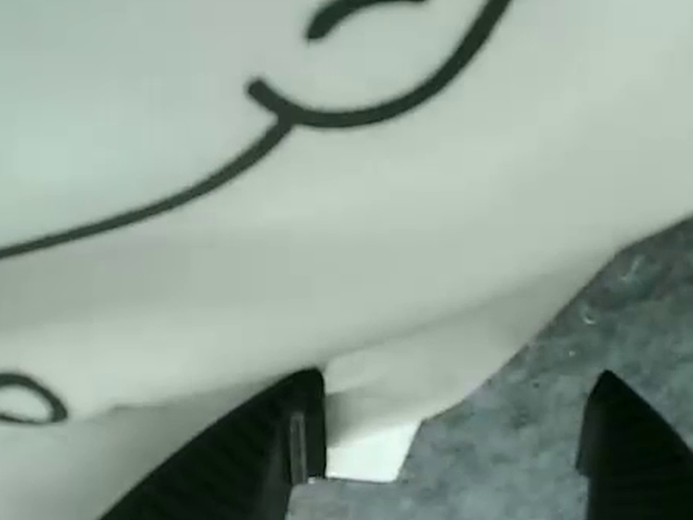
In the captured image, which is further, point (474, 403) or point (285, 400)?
point (474, 403)

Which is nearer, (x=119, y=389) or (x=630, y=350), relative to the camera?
(x=119, y=389)

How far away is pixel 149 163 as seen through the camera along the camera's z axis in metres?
0.086

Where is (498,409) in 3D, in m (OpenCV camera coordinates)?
(0.031, 0.031, 0.141)

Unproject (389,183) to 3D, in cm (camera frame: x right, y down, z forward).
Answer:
(0.6, -1.0, 9.5)

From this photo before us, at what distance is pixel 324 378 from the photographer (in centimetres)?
12.3

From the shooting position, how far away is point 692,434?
16.7cm

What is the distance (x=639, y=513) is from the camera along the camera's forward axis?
0.304ft

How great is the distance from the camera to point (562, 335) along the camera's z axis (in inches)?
5.17

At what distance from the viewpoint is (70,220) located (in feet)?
0.288

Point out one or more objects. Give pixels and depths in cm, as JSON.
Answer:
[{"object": "printed cloth", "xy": [259, 135], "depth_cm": 8.6}]

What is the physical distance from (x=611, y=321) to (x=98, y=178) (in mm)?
96

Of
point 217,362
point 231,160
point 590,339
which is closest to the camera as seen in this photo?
point 231,160

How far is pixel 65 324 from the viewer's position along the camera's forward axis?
0.322 feet

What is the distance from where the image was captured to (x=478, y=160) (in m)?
0.095

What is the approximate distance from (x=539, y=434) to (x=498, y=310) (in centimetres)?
4.3

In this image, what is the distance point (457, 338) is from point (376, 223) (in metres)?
0.035

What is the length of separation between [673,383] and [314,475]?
83mm
